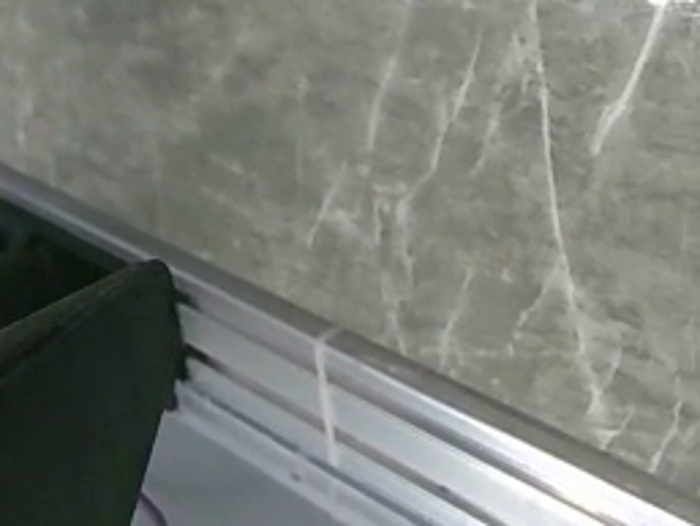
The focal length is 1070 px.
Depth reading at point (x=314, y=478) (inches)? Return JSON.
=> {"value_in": 19.2}
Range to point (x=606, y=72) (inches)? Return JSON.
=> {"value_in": 11.2}
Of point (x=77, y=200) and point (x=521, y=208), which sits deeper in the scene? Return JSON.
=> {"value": "point (x=77, y=200)"}
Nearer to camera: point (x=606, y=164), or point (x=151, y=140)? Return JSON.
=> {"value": "point (x=606, y=164)"}
